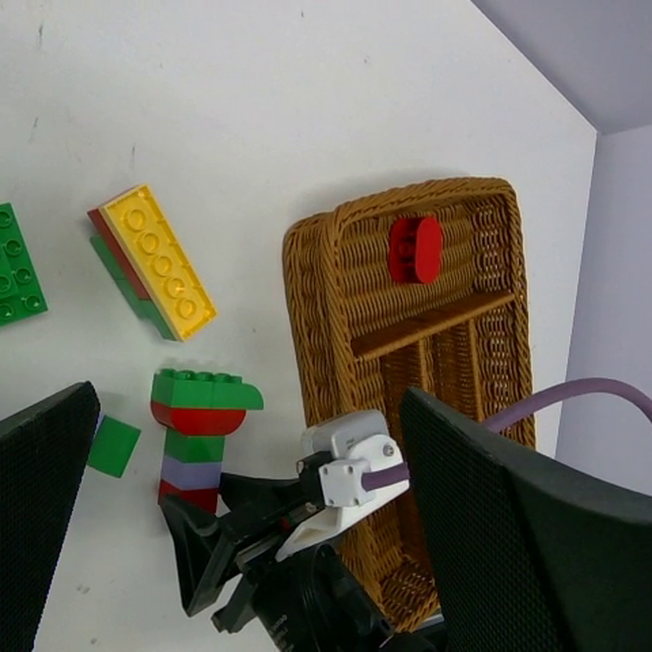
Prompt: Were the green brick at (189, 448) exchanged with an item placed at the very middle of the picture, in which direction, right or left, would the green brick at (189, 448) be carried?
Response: right

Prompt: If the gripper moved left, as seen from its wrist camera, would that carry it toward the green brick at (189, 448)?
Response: yes

